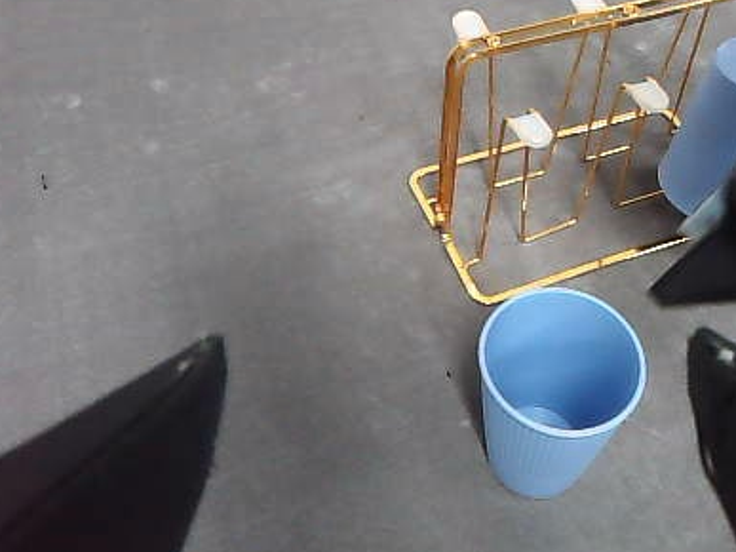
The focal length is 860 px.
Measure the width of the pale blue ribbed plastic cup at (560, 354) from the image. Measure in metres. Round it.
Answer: ~0.08 metres
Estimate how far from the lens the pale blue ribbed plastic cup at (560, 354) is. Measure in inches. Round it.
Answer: ~19 inches
